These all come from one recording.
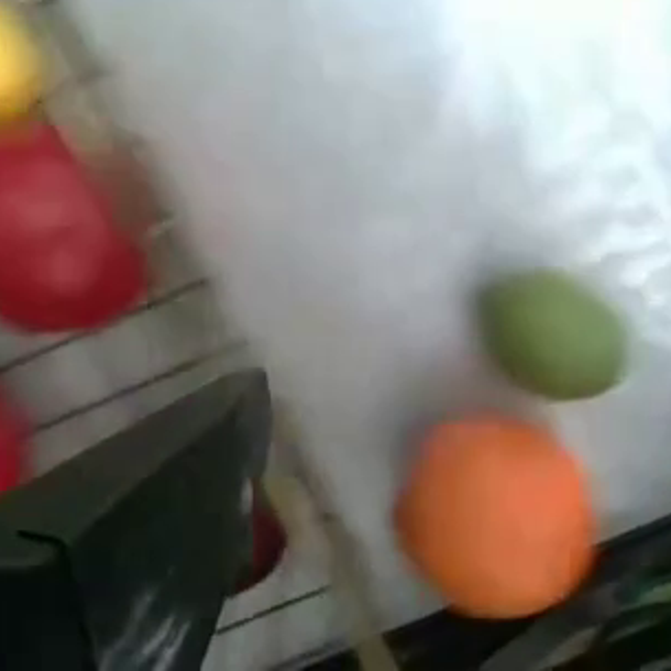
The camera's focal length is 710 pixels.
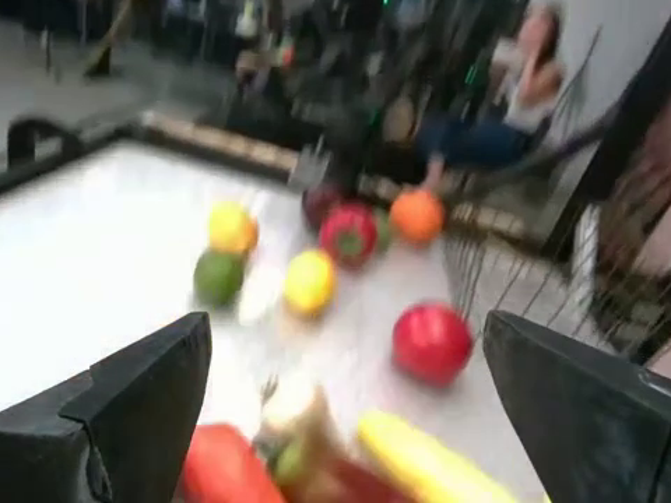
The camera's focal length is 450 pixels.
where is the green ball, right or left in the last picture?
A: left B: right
A
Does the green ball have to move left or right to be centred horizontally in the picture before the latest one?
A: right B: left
B
